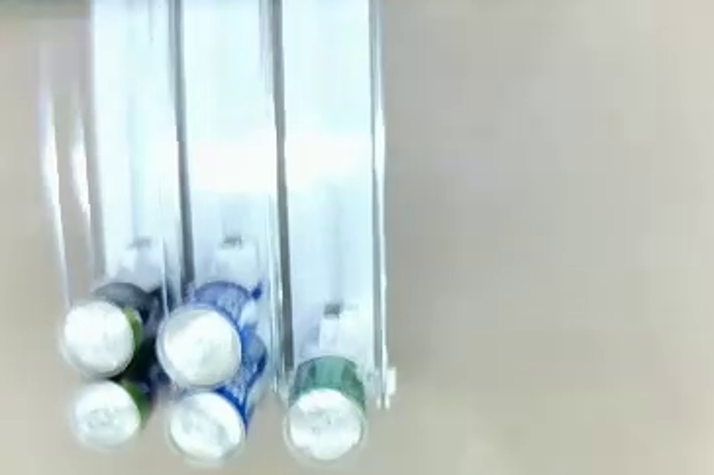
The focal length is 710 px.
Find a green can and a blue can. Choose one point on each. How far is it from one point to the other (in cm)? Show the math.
Green can: at (326, 422), depth ≈ 42.9 cm
Blue can: at (199, 336), depth ≈ 42.1 cm
Gap across the image ≈ 9.3 cm
Depth gap = 42.9 − 42.1 = 0.8 cm
Straight-line distance = √(gap across the image² + depth gap²) = √(9.3² + 0.8²) = 9.3 cm
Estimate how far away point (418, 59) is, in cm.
51.3
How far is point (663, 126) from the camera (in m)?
0.52
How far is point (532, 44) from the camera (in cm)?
50.8
